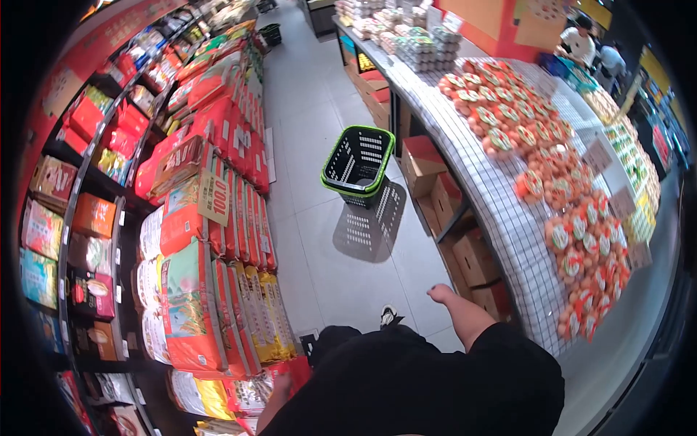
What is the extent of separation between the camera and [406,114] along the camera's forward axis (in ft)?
4.303

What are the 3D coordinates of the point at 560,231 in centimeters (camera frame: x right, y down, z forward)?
(71.4, 3.6, 54.0)

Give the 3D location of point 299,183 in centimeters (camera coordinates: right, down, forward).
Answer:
(-51.8, -32.9, 190.3)

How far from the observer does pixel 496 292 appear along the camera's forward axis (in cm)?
100.7

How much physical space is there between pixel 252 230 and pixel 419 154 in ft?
4.069

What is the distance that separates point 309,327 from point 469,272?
118.3 centimetres

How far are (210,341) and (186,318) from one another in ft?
0.480

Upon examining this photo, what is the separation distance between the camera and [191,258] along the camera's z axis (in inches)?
31.62

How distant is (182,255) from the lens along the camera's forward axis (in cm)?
80.9

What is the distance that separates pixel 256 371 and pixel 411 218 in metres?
1.476

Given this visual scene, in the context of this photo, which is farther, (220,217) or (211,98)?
(211,98)

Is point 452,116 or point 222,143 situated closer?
point 452,116

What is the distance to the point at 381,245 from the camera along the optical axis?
1640 millimetres

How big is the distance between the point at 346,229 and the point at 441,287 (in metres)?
1.076

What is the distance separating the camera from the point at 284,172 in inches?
79.33

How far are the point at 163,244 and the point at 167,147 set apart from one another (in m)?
1.035

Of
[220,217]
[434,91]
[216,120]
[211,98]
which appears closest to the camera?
[434,91]

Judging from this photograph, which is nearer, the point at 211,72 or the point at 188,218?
the point at 188,218

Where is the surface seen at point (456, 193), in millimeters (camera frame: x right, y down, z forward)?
(568, -156, 1195)

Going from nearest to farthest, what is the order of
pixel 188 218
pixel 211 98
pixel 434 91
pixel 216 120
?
pixel 188 218 → pixel 434 91 → pixel 216 120 → pixel 211 98

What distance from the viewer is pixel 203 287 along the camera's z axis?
30.56 inches

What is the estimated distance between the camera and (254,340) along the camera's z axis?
40.95 inches

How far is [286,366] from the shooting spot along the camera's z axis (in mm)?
1086
